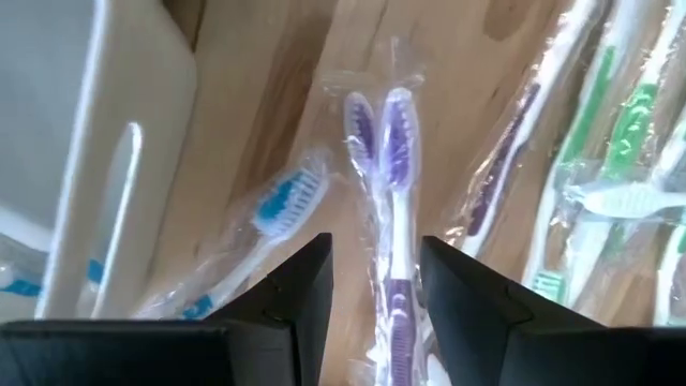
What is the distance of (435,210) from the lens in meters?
0.147

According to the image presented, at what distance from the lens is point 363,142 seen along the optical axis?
132 millimetres

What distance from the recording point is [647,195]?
0.453 feet

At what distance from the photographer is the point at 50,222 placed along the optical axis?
0.401 feet

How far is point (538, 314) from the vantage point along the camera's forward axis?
6.0cm

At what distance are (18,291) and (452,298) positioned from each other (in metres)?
0.146

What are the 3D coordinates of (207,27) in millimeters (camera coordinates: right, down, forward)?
(-48, -59, 121)

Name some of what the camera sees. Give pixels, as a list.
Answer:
- purple toothbrush [396,161]

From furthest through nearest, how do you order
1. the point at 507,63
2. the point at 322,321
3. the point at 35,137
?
the point at 507,63
the point at 35,137
the point at 322,321

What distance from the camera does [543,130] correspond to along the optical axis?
14.8 centimetres

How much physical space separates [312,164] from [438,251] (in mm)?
61

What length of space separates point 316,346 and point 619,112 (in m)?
0.157

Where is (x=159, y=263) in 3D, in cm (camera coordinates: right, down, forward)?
(-7.1, 2.6, 13.1)

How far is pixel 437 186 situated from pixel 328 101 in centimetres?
5.7

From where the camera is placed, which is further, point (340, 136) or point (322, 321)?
point (340, 136)

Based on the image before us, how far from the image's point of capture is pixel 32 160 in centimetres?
11.8

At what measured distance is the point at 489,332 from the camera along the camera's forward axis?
2.58 inches

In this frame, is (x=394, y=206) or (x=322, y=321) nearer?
(x=322, y=321)
